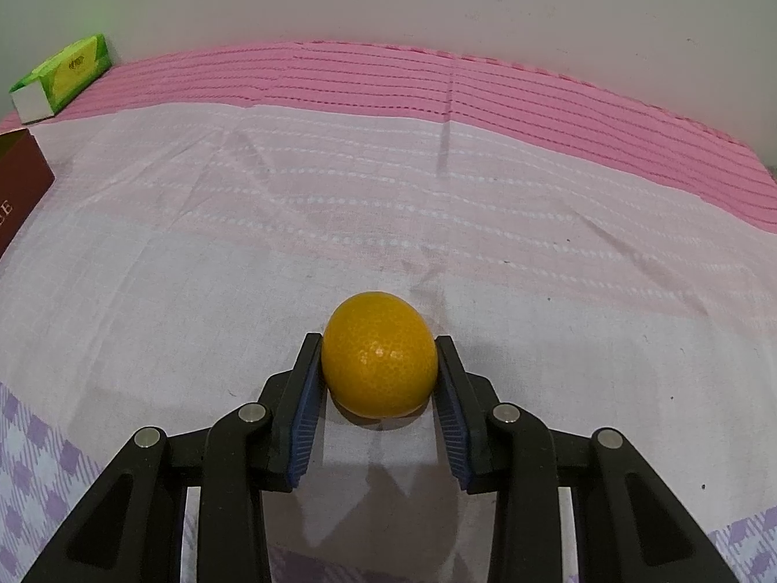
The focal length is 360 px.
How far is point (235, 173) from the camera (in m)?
0.190
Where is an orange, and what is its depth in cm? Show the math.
Pixel: (378, 346)
Edges: (321, 355), (437, 355)
Size in pixels = 437 - 321 = 116 px
Actual size ≈ 3.4 cm
Depth = focal length × actual size / size in pixels = 360 × 3.4 / 116 = 10.6 cm
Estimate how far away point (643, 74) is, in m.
0.275
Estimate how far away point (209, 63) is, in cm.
31.0
